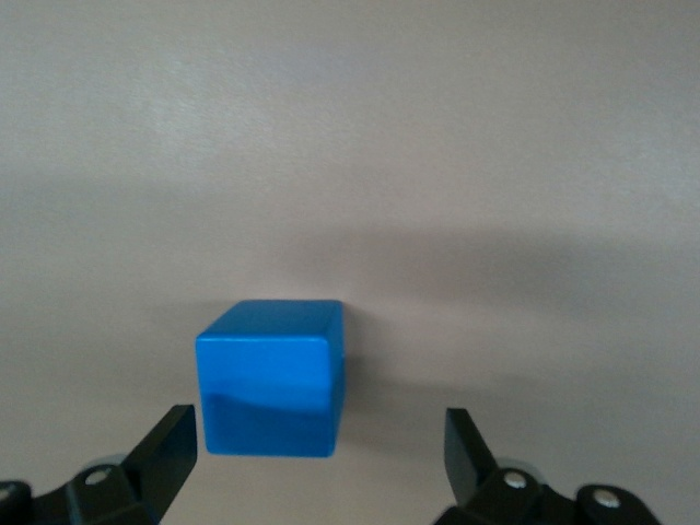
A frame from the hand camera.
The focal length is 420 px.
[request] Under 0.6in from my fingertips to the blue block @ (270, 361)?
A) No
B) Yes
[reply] A
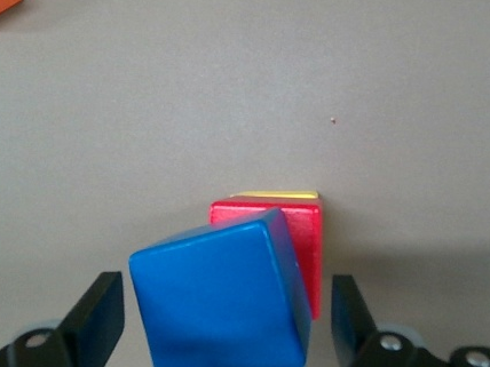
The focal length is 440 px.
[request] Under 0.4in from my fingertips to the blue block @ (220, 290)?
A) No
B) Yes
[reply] A
